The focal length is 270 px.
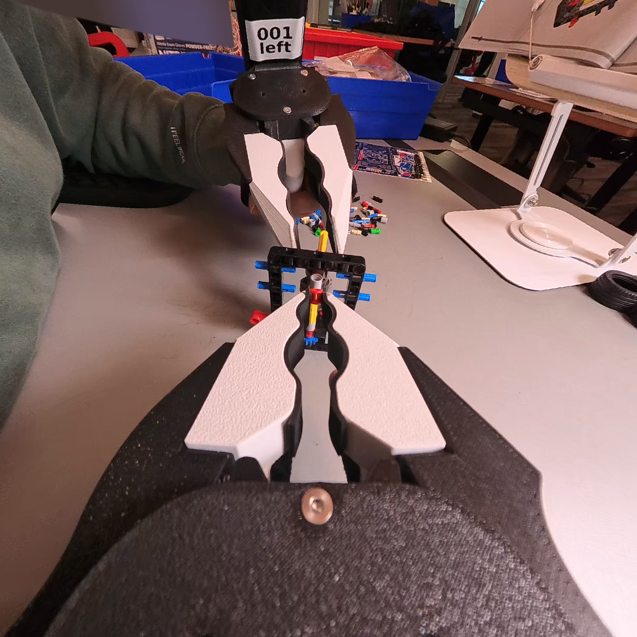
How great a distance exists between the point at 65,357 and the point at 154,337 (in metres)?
0.06

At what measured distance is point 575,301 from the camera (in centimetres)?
28.5

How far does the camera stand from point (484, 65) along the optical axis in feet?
11.96

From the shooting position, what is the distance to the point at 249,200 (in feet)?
0.78

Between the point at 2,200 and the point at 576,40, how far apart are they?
1.658 ft

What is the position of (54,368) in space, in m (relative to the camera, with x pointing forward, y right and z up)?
(0.186, -0.184, -0.035)

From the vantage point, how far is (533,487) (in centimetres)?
15.8

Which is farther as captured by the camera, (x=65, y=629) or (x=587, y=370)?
(x=587, y=370)

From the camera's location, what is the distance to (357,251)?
0.31m

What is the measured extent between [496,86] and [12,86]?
7.450ft

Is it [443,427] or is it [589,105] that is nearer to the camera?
[443,427]

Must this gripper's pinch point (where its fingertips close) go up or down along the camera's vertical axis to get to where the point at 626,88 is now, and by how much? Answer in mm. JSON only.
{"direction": "up", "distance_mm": 176}

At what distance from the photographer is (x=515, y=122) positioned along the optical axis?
1608mm

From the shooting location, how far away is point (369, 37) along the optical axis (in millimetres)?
717

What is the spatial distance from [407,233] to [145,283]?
30.3 centimetres

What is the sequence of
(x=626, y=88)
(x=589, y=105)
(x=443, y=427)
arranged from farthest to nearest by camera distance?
1. (x=589, y=105)
2. (x=626, y=88)
3. (x=443, y=427)

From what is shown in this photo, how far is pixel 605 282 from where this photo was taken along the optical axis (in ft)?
0.92

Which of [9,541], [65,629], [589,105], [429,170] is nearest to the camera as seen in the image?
[65,629]

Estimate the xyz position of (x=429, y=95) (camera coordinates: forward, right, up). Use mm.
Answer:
(556, 230, 464)

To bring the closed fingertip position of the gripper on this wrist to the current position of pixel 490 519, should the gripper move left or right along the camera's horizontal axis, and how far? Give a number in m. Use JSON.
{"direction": "right", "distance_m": 0.033}

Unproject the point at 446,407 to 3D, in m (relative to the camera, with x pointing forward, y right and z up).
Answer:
(0.073, 0.035, -0.024)

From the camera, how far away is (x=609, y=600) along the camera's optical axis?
13.2 centimetres

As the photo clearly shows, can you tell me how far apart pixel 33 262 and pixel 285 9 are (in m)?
0.26

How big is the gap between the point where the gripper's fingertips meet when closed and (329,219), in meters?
0.06

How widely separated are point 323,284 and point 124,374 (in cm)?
15.4

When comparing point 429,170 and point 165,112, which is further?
point 429,170

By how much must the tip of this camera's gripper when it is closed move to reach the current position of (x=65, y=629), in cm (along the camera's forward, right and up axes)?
(-11.6, -3.5, -5.8)
